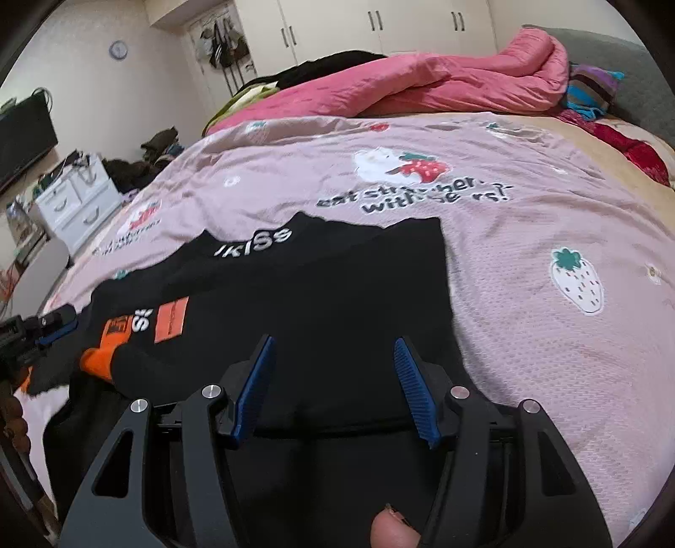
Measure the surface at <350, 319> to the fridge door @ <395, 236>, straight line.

no fridge door in this image

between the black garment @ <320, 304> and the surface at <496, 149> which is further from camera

the surface at <496, 149>

